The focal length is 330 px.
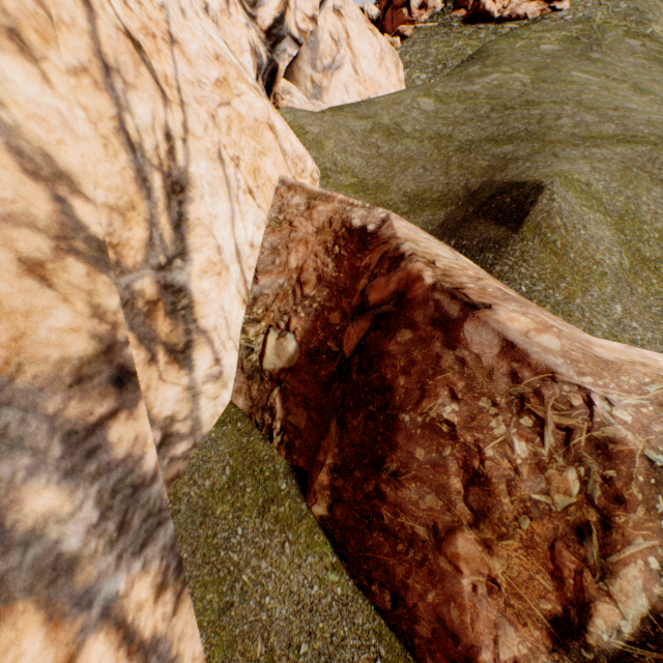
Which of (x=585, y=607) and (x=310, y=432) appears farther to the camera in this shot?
(x=310, y=432)

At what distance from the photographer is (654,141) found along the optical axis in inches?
312

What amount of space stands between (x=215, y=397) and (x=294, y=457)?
186 centimetres

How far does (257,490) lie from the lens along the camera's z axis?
4.75 meters

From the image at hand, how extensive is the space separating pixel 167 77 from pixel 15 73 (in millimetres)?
3330

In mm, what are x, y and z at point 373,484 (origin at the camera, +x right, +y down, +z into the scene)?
(500, 1820, 3949)

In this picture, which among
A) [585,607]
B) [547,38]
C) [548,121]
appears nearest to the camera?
[585,607]

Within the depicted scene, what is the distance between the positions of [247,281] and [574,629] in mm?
6616

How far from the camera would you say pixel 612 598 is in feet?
9.14

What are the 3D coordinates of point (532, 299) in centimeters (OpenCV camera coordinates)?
(330, -52, 543)

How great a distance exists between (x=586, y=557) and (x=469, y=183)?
8331 millimetres

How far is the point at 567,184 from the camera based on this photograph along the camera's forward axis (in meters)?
6.45

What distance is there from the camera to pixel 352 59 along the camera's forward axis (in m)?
17.2

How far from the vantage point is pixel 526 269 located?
5703 mm

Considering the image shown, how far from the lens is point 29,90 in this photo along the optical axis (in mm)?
2861

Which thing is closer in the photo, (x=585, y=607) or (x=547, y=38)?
(x=585, y=607)

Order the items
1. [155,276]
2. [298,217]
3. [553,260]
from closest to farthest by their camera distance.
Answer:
[155,276]
[553,260]
[298,217]

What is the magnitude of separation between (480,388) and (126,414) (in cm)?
363

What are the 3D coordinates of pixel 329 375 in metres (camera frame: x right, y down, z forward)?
(-0.03, 0.72, 5.41)

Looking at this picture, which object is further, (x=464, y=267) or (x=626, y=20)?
(x=626, y=20)

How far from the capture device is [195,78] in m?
6.15

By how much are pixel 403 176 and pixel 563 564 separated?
10025mm

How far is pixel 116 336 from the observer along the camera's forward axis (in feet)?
10.7
